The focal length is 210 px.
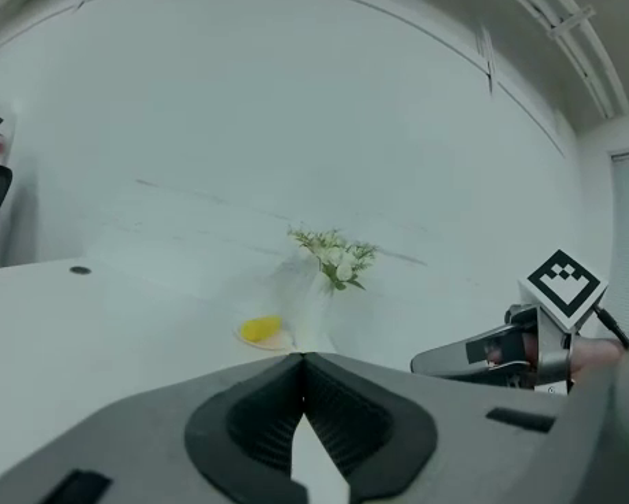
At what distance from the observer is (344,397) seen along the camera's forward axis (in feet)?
0.241

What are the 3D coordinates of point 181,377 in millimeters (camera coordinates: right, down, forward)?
(-214, 207, 267)

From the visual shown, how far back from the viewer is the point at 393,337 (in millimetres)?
711

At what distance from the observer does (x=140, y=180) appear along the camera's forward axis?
52.8cm

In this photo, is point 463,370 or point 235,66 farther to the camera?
point 235,66

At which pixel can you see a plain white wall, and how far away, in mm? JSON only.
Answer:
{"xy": [270, 111], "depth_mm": 588}

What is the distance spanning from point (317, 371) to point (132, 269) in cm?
75.1

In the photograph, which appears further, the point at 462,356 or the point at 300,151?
the point at 300,151

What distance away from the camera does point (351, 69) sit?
620mm

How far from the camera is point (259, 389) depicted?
0.070 meters

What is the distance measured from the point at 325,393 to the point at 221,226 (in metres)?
0.598

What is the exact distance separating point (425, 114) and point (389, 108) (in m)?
0.163

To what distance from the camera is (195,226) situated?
1.883 feet

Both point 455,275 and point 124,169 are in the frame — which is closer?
point 124,169

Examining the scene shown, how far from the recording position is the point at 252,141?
0.586 metres

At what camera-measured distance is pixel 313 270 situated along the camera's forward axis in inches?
25.37

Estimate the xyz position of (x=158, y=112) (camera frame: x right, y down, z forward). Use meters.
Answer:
(-0.529, -0.487, 0.519)

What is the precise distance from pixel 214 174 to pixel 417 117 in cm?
76.3
